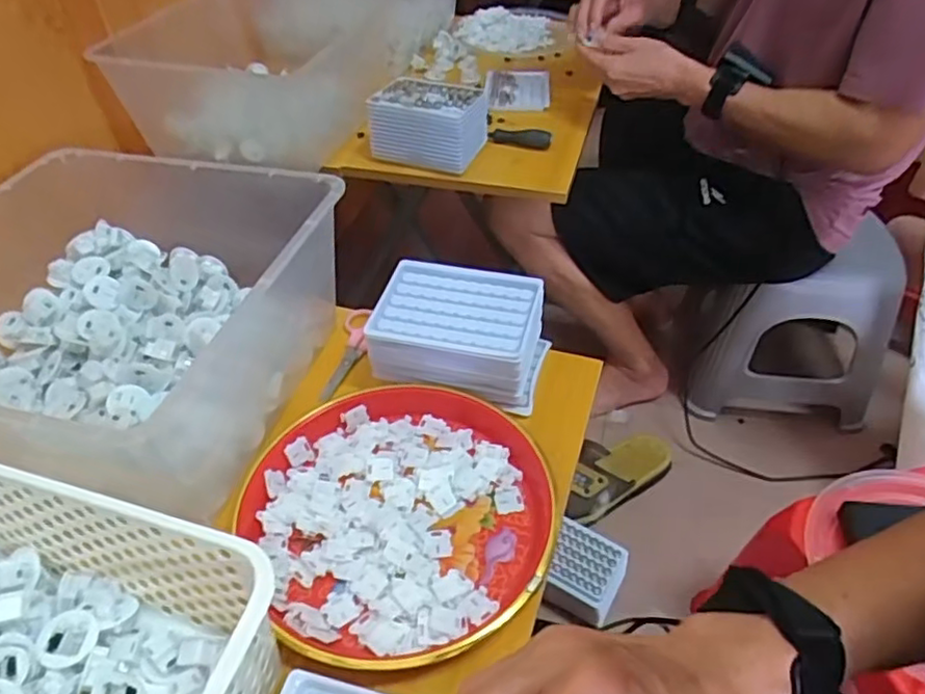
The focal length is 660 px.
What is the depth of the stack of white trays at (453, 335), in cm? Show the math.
Opposite edges: (371, 311), (543, 353)
True size ≈ 15.2 cm
Size in pixels = √((543 - 371)² + (353 - 311)²) = 177 px
Depth = focal length × true size / size in pixels = 660 × 15.2 / 177 = 56.7 cm
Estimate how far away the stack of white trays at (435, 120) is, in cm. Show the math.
Opposite edges: (367, 123), (488, 123)
True size ≈ 15.7 cm
Size in pixels = 488 - 367 = 121 px
Depth = focal length × true size / size in pixels = 660 × 15.7 / 121 = 85.6 cm
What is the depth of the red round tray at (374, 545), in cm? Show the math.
Opposite edges: (231, 529), (553, 526)
True size ≈ 23.1 cm
Size in pixels = √((553 - 231)² + (529 - 526)²) = 322 px
Depth = focal length × true size / size in pixels = 660 × 23.1 / 322 = 47.3 cm
